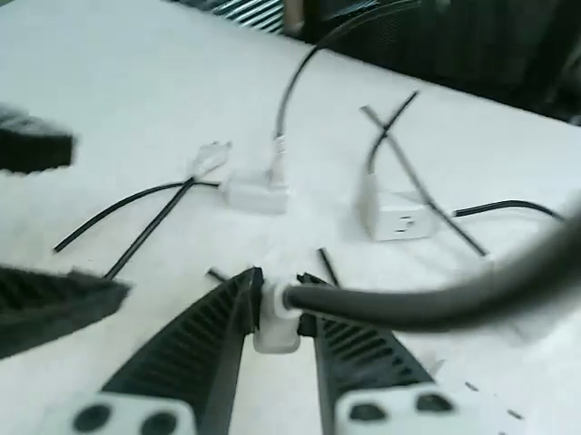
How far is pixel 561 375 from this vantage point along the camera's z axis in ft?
0.729

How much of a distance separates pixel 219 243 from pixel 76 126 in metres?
0.200

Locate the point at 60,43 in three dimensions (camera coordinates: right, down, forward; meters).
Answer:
(-0.267, -0.200, 0.491)

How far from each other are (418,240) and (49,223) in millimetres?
263

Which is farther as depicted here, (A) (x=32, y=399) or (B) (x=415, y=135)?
(B) (x=415, y=135)

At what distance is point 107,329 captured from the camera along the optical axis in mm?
242

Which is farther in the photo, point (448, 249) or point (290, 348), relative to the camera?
point (448, 249)

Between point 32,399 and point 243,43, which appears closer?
point 32,399

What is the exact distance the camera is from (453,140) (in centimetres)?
36.0

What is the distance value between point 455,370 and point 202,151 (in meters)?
0.248

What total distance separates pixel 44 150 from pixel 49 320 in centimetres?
5.7

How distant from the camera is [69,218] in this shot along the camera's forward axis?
0.990 ft

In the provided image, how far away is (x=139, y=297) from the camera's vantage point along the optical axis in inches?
10.09

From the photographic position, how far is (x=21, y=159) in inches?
4.89

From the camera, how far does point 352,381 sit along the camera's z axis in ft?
0.268

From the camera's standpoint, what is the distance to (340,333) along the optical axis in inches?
3.87

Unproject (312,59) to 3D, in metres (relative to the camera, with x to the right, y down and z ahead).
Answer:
(0.030, -0.169, 0.457)
